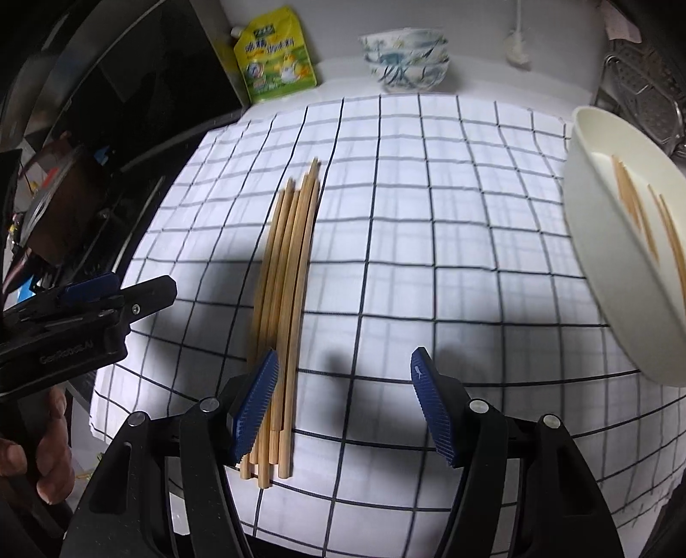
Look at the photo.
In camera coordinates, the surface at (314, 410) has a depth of 14.9cm.
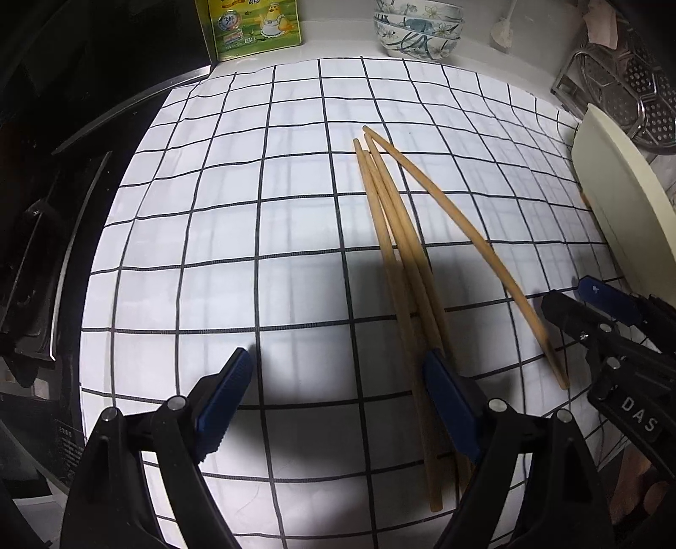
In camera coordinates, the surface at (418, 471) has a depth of 10.1cm.
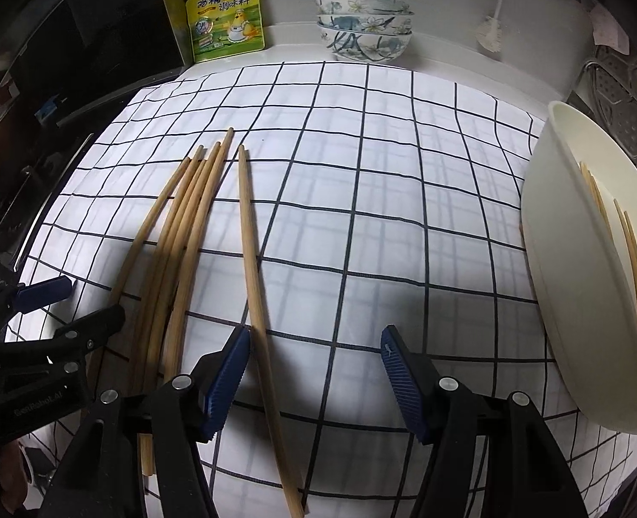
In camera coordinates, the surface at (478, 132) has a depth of 20.4cm.
